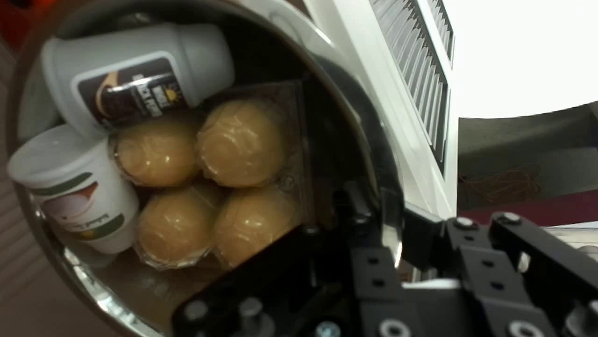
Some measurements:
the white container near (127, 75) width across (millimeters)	40
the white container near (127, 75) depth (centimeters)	15
